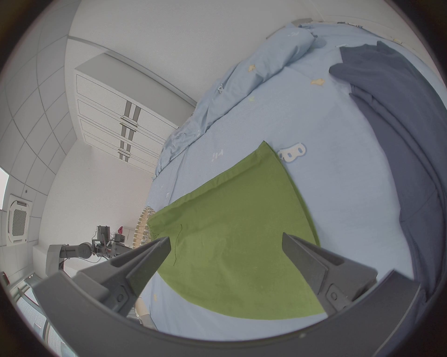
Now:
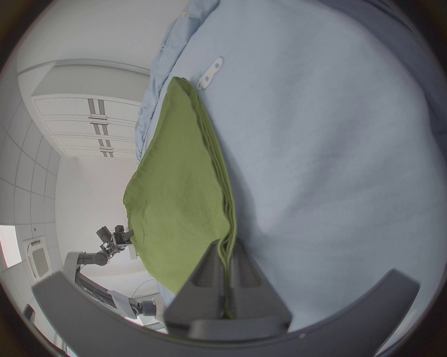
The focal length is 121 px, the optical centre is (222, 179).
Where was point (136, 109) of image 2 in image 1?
[170, 129]
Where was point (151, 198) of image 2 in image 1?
[200, 226]
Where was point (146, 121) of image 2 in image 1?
[181, 145]
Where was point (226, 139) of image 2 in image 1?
[310, 207]
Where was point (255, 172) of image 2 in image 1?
[327, 229]
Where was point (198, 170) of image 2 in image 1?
[285, 221]
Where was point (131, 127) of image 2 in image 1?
[157, 142]
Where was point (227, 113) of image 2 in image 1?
[311, 192]
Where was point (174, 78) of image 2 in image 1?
[266, 144]
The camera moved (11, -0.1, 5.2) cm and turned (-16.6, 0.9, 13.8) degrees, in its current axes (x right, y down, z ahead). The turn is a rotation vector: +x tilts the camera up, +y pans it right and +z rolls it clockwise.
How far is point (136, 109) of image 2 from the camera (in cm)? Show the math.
In image 1: (170, 129)
Lens distortion: too large to triangulate
Depth by eye ≈ 101.2 cm
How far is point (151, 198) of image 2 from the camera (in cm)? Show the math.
In image 1: (200, 226)
Lens distortion: too large to triangulate
Depth by eye ≈ 22.5 cm
